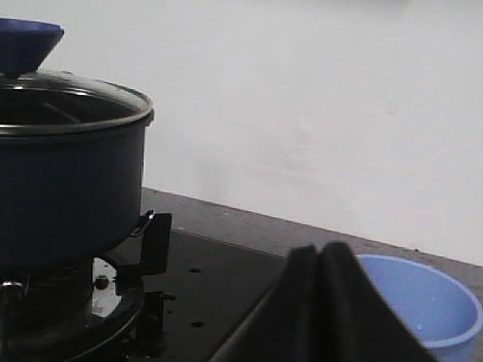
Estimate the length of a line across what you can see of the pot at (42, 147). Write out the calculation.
True size ≈ 15.7 cm
Opposite edges: (45, 23), (45, 271)
Size in pixels = 271 - 23 = 248 px
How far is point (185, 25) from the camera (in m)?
0.63
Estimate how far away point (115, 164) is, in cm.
35.4
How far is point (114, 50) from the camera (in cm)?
66.0
